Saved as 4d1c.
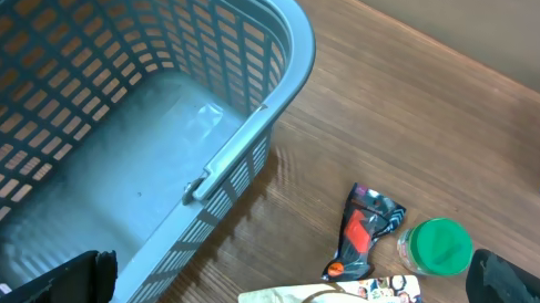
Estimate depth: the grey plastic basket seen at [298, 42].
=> 11.0 inches
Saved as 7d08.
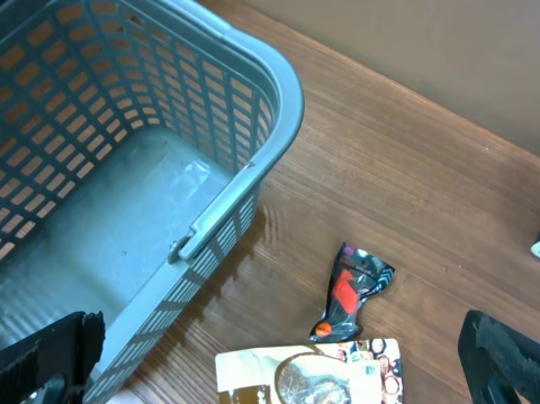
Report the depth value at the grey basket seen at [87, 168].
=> 22.0 inches
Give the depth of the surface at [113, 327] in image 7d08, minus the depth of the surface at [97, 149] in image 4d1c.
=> -11.6 inches
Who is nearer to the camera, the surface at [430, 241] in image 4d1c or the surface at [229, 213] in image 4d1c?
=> the surface at [430, 241] in image 4d1c
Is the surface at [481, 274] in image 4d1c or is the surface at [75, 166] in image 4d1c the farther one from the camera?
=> the surface at [75, 166] in image 4d1c
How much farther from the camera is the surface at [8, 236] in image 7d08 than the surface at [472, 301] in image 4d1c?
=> 15.9 inches
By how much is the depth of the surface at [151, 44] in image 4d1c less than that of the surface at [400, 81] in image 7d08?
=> 4.4 inches
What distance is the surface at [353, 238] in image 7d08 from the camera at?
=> 21.0 inches
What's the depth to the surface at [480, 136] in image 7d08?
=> 23.2 inches
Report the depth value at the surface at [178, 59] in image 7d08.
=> 15.1 inches
